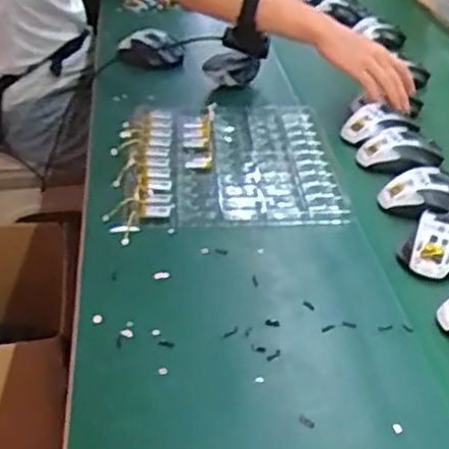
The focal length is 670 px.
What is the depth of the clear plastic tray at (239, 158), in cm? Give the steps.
Edge pixels: (128, 167), (333, 169)
Actual size ~ 26.2 cm
Size in the image = sqrt((333 - 128)**2 + (169 - 167)**2) = 205 px
Distance = focal length * actual size / size in the image = 670 * 26.2 / 205 = 85.6 cm
